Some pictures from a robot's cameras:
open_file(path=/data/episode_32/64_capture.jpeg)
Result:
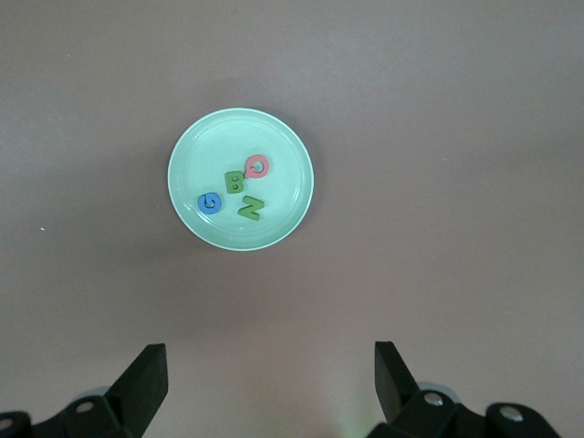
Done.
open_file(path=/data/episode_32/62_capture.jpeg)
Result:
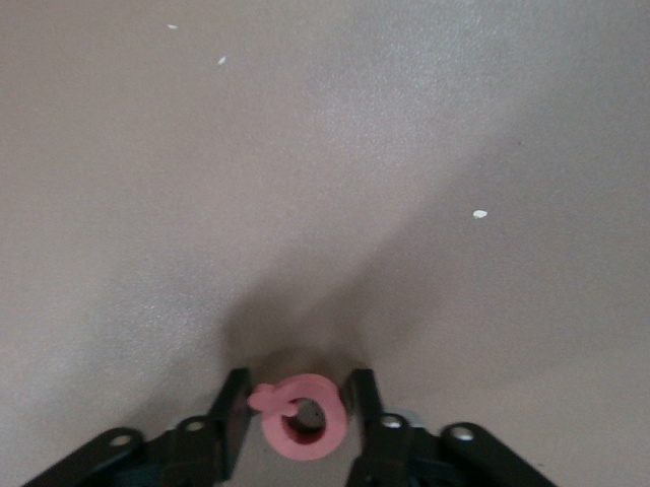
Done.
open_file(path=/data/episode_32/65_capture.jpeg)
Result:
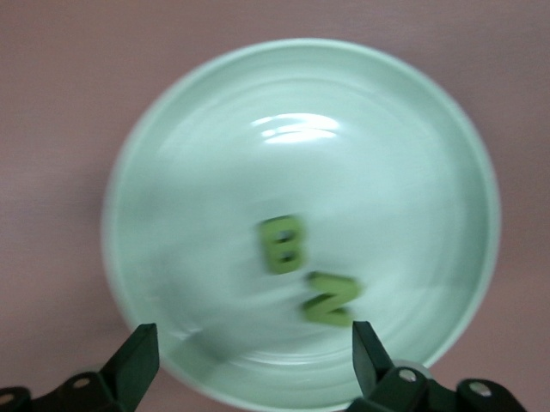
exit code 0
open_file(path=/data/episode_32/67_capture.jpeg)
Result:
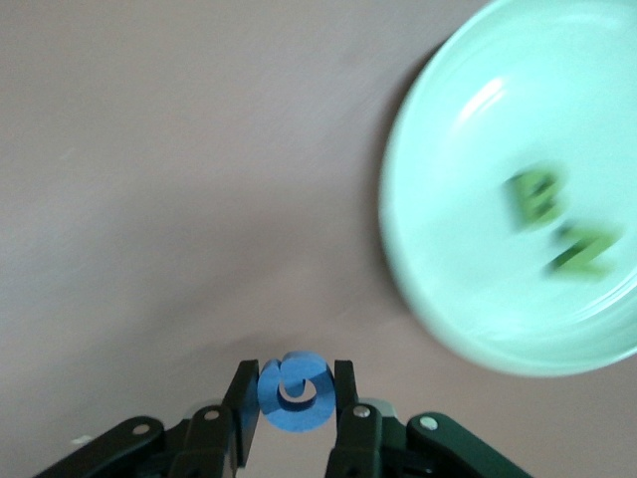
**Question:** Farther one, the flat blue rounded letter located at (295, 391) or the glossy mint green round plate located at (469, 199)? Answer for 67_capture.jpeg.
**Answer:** glossy mint green round plate

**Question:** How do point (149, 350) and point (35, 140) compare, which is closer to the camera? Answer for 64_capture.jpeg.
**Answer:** point (149, 350)

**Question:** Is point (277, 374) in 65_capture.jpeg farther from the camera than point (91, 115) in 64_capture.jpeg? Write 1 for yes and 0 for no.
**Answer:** 0

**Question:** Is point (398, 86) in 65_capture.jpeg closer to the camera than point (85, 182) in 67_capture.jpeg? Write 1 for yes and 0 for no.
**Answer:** 1

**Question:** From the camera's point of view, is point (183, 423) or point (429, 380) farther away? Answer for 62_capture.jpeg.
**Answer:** point (429, 380)

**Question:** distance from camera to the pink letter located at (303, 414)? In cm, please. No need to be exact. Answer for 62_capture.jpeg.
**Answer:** 15

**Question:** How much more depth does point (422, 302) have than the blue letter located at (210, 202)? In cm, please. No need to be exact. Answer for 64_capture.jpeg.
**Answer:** 8

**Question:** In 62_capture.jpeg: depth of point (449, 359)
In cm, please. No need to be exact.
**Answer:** 15

